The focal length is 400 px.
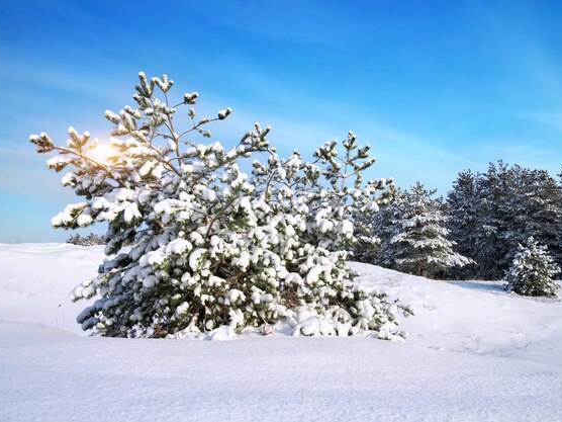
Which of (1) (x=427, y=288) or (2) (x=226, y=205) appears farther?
(1) (x=427, y=288)

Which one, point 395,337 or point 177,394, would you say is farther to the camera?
point 395,337

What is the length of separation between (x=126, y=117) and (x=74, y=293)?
222 cm

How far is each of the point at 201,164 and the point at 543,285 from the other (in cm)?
1826

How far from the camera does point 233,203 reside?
4553mm

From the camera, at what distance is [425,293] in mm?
13512

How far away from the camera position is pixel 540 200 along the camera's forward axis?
1283 inches

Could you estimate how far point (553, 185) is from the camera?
33953 mm

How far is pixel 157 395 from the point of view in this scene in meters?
2.05

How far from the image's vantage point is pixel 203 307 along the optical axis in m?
4.92

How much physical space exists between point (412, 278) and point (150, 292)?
12.9 m

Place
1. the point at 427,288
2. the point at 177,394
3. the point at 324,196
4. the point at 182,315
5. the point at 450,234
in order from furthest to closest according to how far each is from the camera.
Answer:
the point at 450,234 → the point at 427,288 → the point at 324,196 → the point at 182,315 → the point at 177,394

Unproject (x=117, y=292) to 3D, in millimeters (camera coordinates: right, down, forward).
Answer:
(-2204, 1107, 5488)

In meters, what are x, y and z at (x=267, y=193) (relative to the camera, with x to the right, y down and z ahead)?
(-0.19, -0.24, 5.52)

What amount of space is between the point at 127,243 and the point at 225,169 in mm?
1591

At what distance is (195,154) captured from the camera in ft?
16.0

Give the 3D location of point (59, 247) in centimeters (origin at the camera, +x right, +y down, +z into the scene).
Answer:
(-921, 151, 1695)

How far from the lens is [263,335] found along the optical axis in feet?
14.4

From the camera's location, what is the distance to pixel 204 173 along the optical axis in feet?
15.4

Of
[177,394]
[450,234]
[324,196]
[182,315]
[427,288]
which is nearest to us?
[177,394]

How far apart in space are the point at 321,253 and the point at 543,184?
3602 centimetres

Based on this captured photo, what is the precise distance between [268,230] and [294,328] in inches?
48.7
